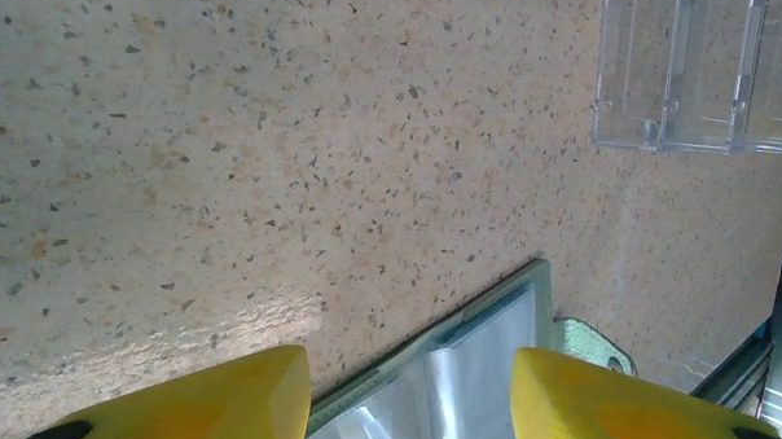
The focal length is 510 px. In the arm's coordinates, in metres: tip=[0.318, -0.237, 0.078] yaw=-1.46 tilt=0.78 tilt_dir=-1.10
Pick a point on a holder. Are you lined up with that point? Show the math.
Holder: at (474, 383)
Spot straight below the gripper: (250, 270)
Gap right in the image ≈ 0.084 m
Gap up in the image ≈ -0.067 m
Image right, in the arm's axes = (cos(yaw), sin(yaw)) = (cos(-1.46), sin(-1.46)) = (0.111, -0.994)
Image up, in the arm's axes = (-sin(yaw), cos(yaw)) = (0.994, 0.111)
Move = gap right × image right + gap up × image up = 0.084 × (0.111, -0.994) + (-0.067) × (0.994, 0.111) = (-0.057, -0.091) m
Target = tip + move = (0.318, -0.237) + (-0.057, -0.091) = (0.261, -0.328) m
Distance to move = √((-0.057)² + (-0.091)²) = 0.107 m
Lined up (within 0.02 m)? 0.107 ≥ 0.02, so no
